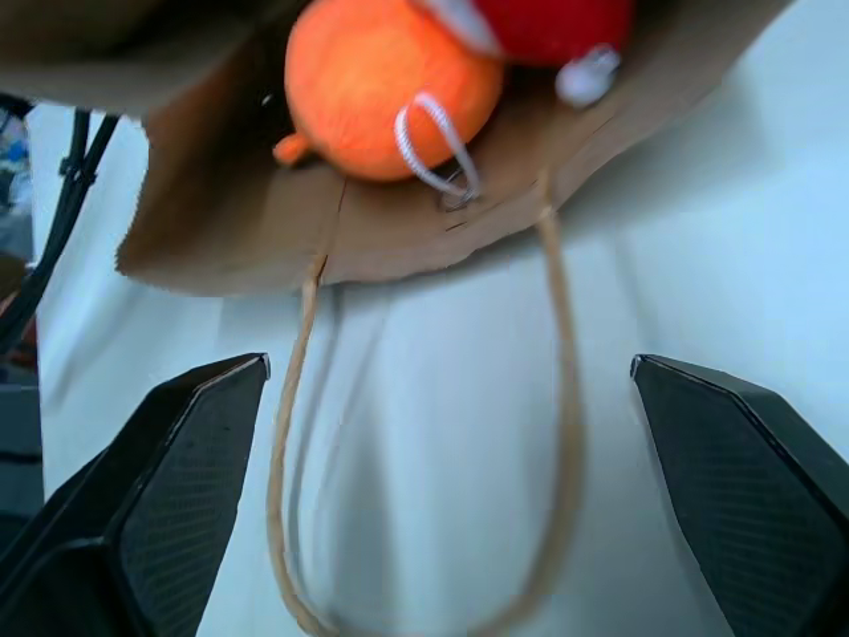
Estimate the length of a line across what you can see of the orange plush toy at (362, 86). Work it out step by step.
Actual size ≈ 6.1 cm
Endpoints: (286, 76), (495, 104)
Size in the image = √((495 − 286)² + (104 − 76)²) = 211 px
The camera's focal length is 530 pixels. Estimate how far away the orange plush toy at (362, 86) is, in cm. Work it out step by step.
Depth = focal length × actual size ÷ size in the image = 530 × 6.1 ÷ 211 = 15.3 cm
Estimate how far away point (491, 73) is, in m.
0.140
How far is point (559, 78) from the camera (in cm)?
12.8
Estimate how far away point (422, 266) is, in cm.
14.8
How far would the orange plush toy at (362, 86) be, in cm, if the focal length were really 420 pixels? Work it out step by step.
Depth = focal length × actual size ÷ size in the image = 420 × 6.1 ÷ 211 = 12.1 cm
